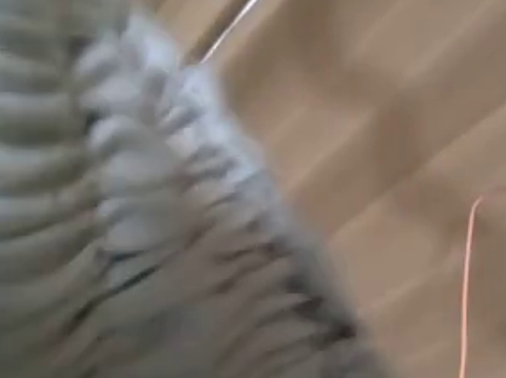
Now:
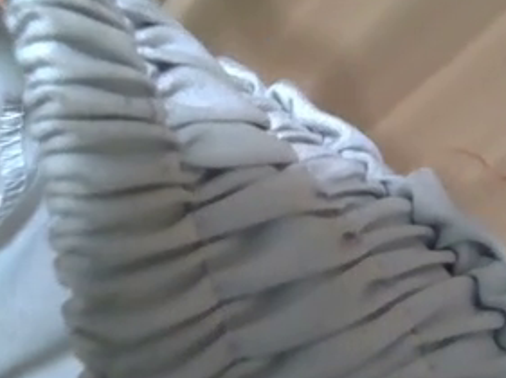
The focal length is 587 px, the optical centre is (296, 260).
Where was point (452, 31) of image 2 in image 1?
out of view
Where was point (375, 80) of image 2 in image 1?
[437, 114]
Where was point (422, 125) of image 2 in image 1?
[482, 162]
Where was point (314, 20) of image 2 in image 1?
[378, 53]
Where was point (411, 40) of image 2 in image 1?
[476, 77]
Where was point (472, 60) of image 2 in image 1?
out of view
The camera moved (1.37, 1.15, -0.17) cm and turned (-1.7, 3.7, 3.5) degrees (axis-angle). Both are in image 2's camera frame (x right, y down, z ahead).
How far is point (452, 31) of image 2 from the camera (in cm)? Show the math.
Same point in image 1: out of view, so can't triangulate
Depth ≈ 52.1 cm
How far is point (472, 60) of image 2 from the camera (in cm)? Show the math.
Same point in image 1: out of view, so can't triangulate
Depth ≈ 52.7 cm
